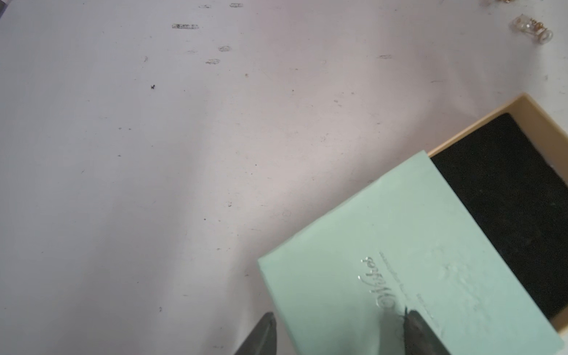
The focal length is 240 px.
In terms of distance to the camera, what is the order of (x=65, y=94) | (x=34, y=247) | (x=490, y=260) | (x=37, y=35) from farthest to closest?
(x=37, y=35)
(x=65, y=94)
(x=34, y=247)
(x=490, y=260)

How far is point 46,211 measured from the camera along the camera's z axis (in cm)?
19.1

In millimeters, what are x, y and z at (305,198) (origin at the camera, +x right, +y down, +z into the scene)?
(15, 12, 151)

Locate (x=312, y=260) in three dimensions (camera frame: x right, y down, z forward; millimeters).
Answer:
(14, 36, 112)

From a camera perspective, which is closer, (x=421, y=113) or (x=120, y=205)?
(x=421, y=113)

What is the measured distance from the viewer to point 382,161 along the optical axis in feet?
0.477

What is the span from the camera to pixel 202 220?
0.164 meters

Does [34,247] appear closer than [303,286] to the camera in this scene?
No

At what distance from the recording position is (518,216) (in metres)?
0.112

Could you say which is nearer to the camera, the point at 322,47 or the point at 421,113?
the point at 421,113

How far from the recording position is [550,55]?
140mm

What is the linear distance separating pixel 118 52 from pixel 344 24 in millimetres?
184

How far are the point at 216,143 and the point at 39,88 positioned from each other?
0.159m

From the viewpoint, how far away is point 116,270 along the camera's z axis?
0.552 ft

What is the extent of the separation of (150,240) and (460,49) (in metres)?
0.242

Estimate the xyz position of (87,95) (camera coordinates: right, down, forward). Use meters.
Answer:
(-0.148, -0.060, 0.214)

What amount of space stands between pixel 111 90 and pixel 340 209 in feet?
0.659

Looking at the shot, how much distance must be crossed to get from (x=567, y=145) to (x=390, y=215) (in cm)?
10.6

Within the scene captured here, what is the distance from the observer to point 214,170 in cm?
17.2

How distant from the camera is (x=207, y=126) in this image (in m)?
0.182

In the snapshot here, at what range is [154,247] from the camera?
0.166m

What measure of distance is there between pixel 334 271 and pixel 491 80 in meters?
0.158

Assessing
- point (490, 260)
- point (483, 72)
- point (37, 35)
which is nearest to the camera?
point (490, 260)
